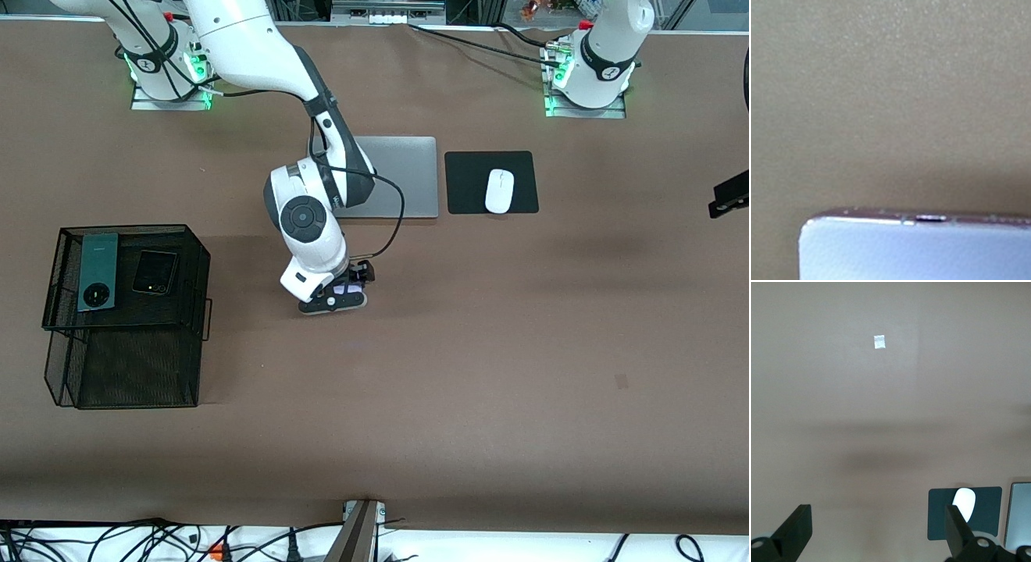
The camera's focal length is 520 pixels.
* **the surface at (753, 201) vs the surface at (834, 218) farther:** the surface at (753, 201)
* **the surface at (763, 147) observed depth:** 166 millimeters
* **lens-to-surface at (771, 261) distance:** 168 millimeters
* **d(the surface at (753, 201), the surface at (971, 204)):** 68 millimeters
* **the surface at (971, 204) depth (from camera):** 149 millimeters
